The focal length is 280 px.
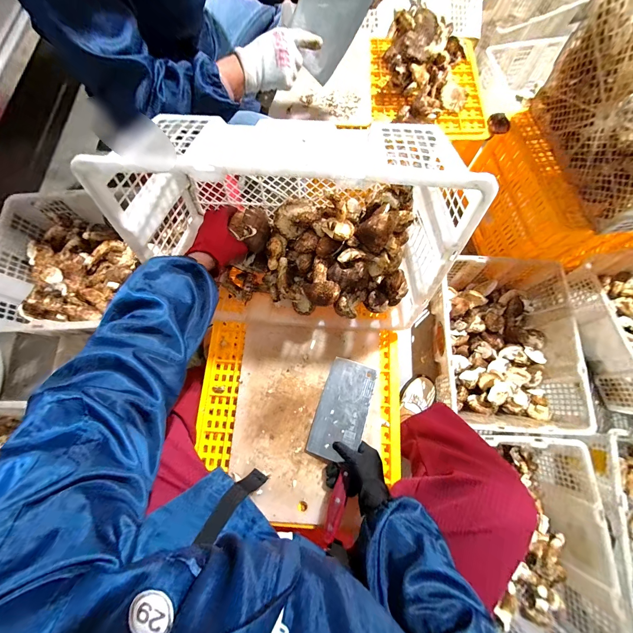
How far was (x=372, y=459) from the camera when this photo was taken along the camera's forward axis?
0.484m

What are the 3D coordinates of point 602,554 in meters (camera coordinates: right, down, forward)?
(0.617, 0.514, 0.604)

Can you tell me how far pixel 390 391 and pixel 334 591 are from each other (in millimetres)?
363

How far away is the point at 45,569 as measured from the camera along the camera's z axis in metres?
0.166

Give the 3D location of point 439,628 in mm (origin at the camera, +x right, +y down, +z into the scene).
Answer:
(137, 349, 313)

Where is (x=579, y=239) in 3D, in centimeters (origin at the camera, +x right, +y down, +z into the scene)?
(71.8, -20.9, 76.4)

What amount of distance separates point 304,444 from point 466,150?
0.883 m

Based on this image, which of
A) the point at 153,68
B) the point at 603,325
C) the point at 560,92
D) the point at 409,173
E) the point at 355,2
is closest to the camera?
the point at 409,173

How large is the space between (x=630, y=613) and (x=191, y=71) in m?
1.326

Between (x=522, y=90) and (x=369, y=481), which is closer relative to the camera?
(x=369, y=481)

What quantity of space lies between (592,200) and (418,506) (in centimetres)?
76.6

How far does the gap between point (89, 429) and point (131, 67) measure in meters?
0.531

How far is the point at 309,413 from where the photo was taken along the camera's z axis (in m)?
0.556

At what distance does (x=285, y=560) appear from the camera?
0.272 metres

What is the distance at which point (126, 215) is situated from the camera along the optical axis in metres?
0.387

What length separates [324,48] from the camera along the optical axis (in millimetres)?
555

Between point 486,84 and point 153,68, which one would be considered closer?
point 153,68

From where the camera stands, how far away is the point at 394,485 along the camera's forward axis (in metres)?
0.518

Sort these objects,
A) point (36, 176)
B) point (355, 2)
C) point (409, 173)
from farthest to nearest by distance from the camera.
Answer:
1. point (36, 176)
2. point (355, 2)
3. point (409, 173)

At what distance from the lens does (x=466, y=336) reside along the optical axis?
842 mm

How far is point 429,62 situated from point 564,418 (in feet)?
3.273

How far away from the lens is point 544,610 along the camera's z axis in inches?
25.71

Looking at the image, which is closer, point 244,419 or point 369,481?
point 369,481
